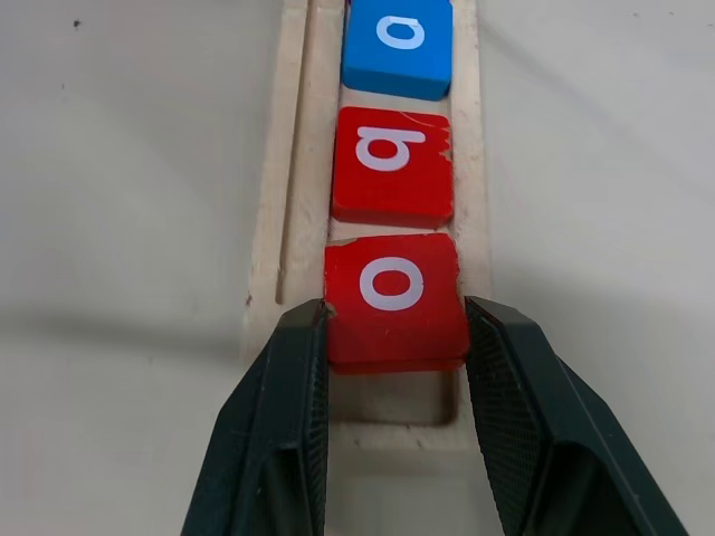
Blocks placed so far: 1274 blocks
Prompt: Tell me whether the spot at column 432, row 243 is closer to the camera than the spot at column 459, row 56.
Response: Yes.

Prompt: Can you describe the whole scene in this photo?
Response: A black two-fingered gripper reaches down over a narrow, pale wooden tray on a whitish surface. In and above the tray is a line of coloured blocks with white letters on them, two red and one blue. The red block nearest the gripper sits between its fingers.

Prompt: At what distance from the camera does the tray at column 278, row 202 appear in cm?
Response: That's 11.6cm.

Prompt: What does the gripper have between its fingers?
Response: A red block with a white ring-shaped letter

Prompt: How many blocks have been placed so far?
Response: So far, 1274 blocks have been placed.

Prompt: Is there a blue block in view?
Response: Yes, there is.

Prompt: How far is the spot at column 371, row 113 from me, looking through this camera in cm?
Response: It's about 11.9cm away.

